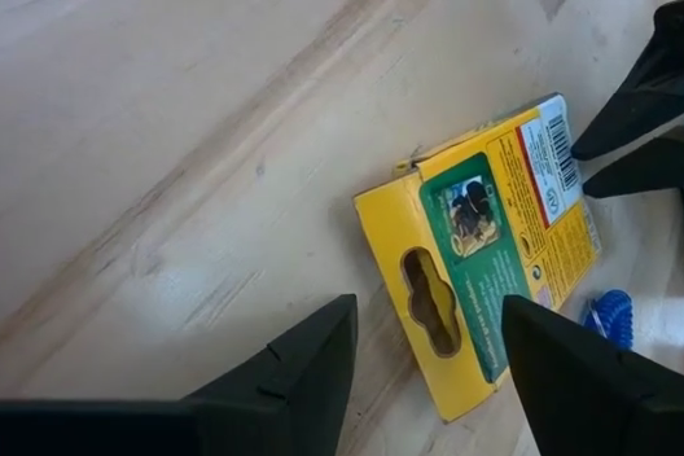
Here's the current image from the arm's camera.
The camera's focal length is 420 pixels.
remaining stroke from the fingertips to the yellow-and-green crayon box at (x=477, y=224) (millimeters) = 19
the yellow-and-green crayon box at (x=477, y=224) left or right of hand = right
